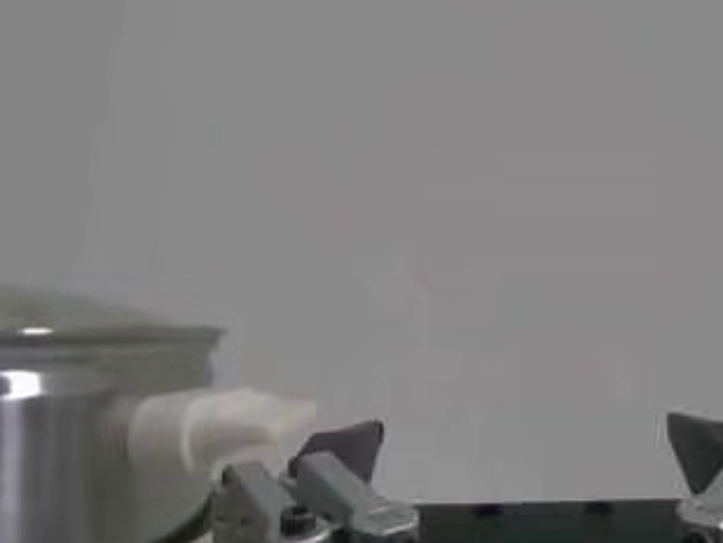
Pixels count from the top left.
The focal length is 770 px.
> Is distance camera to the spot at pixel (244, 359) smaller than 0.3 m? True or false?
False
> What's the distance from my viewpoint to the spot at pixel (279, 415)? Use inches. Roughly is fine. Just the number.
11
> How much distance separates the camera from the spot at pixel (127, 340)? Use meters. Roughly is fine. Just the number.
0.25
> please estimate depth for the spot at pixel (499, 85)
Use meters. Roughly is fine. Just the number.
0.63
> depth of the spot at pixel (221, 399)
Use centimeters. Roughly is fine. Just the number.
27
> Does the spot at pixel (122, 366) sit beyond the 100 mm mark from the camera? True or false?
True
